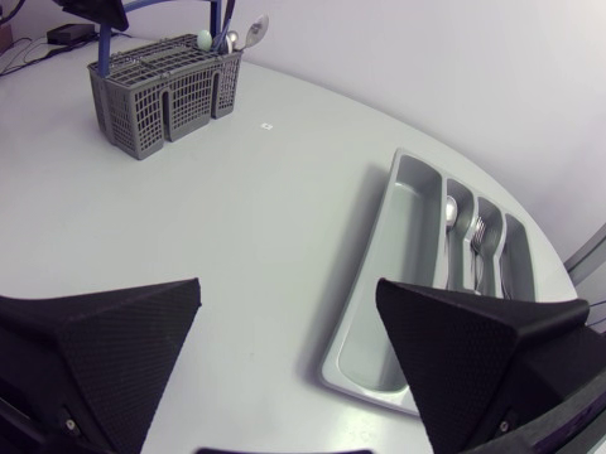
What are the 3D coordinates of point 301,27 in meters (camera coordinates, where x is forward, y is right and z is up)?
(0.563, 0.000, 0.474)

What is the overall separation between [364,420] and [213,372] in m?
0.147

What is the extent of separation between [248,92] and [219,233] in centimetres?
36.7

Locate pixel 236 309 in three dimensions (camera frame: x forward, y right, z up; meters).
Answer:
(0.268, -0.064, -0.082)

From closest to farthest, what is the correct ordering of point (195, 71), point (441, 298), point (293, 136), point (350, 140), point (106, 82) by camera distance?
point (441, 298) < point (106, 82) < point (195, 71) < point (293, 136) < point (350, 140)

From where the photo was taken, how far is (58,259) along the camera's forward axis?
0.235 metres

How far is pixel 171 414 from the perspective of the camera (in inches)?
7.40

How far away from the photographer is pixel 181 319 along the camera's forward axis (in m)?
0.085

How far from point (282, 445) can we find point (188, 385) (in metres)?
0.097

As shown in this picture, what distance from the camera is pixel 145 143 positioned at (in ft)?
1.131

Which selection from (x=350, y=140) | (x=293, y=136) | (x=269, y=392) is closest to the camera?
(x=269, y=392)

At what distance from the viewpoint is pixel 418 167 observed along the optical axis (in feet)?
1.396

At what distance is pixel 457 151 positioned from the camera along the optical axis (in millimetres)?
644

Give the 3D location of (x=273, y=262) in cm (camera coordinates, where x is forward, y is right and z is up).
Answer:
(31.2, -3.2, -4.0)

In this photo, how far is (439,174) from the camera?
1.350ft

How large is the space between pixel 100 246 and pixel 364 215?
0.340 meters

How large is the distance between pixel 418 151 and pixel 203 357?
544mm

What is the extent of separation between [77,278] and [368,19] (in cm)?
69.8

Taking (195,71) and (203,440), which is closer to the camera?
(203,440)

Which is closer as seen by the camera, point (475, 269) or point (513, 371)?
point (513, 371)

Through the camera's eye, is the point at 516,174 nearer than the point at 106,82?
No

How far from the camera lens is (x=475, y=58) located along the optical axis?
471 mm

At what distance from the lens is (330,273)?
32.2 centimetres
